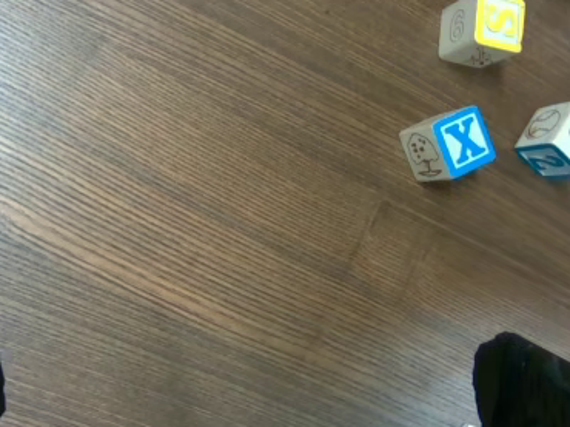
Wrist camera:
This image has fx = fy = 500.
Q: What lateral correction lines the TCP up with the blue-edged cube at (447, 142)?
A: right: 0.100 meters
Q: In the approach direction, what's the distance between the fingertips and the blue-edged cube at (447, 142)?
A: 0.160 meters
